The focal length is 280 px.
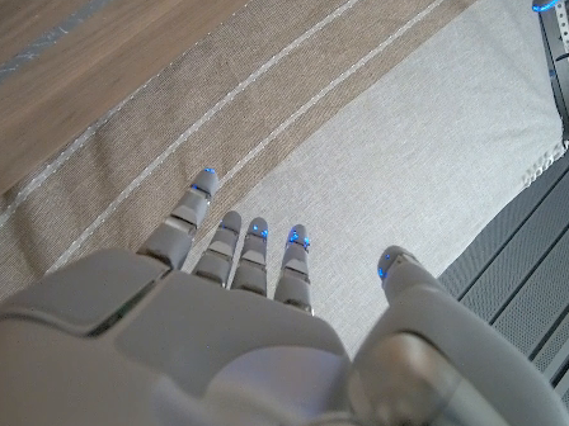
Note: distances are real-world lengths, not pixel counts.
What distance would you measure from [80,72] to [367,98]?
571 millimetres

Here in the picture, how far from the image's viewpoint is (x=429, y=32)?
723mm

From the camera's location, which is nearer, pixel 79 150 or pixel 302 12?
pixel 79 150

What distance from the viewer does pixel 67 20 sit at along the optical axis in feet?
0.80

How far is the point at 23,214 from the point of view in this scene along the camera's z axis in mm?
466

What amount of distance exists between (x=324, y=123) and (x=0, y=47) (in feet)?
1.77

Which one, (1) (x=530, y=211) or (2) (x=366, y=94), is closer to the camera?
(2) (x=366, y=94)

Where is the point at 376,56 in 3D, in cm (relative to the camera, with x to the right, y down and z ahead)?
(21.3, -33.7, 67.9)

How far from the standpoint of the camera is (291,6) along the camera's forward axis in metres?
0.59

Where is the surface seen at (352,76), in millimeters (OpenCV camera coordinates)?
(154, -288, 664)

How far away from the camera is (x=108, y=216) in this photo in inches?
20.38

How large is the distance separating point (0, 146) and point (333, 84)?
0.58 meters

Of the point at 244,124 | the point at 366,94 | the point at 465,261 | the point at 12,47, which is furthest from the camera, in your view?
the point at 465,261

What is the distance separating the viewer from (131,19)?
0.31 meters

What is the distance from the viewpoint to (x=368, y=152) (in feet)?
2.32

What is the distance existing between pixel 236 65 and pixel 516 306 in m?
1.59

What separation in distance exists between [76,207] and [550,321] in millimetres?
1775

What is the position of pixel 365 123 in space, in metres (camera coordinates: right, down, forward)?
(0.192, -0.197, 0.692)

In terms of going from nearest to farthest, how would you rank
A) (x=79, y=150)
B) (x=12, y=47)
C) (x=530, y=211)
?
(x=12, y=47) < (x=79, y=150) < (x=530, y=211)

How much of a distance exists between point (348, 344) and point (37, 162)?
2.526ft

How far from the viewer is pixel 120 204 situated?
52.2 cm

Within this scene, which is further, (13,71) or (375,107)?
(375,107)

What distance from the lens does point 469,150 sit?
0.82m
